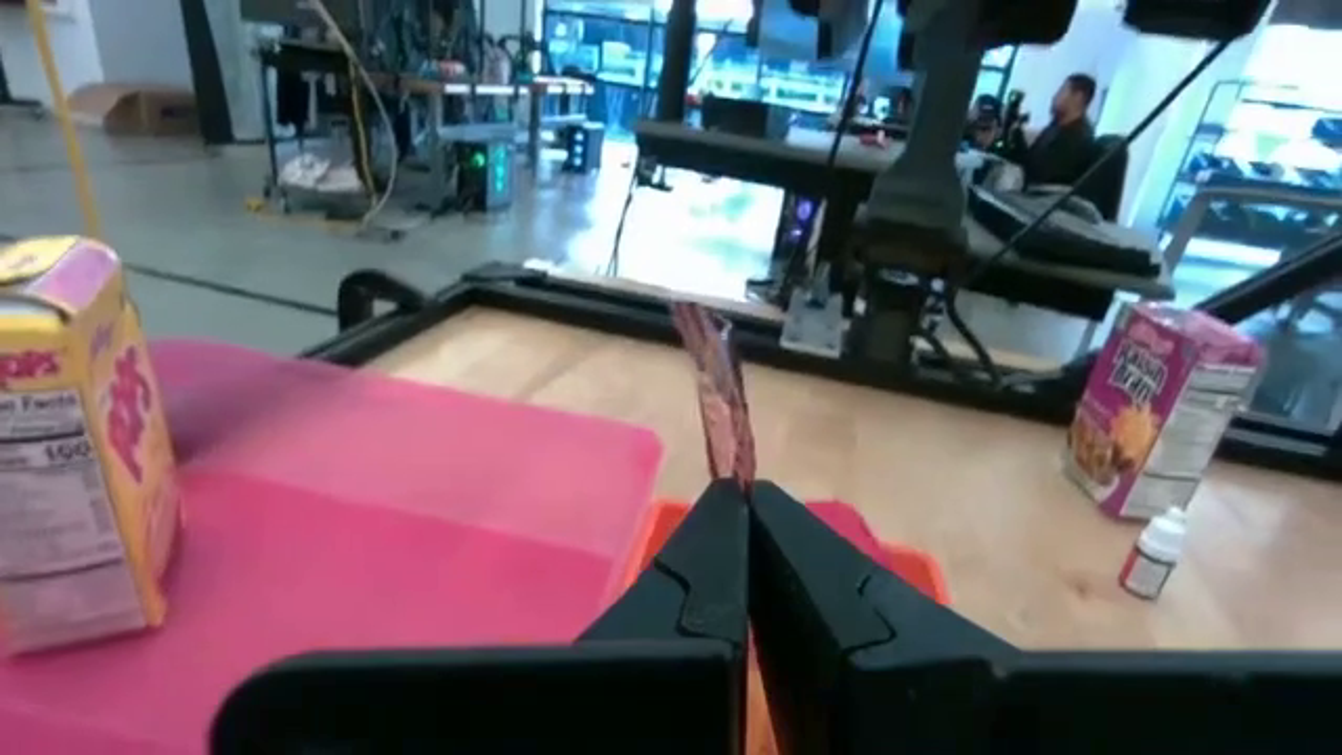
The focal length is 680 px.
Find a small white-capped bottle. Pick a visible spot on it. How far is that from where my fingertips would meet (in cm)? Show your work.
Where the fingertips would meet: at (739, 502), depth ≈ 11.0 cm
Small white-capped bottle: at (1158, 548), depth ≈ 33.5 cm
Forward = object depth - fingertip depth = 33.5 - 11.0 = 22.5 cm
Right of the fingertips ≈ 23.0 cm
Down from the fingertips ≈ 6.3 cm
Distance = √(forward² + right² + down²) = √(22.5² + 23.0² + 6.3²) = 32.8 cm
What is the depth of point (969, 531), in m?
0.381
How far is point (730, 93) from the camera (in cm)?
102.1
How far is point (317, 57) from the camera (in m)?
3.861
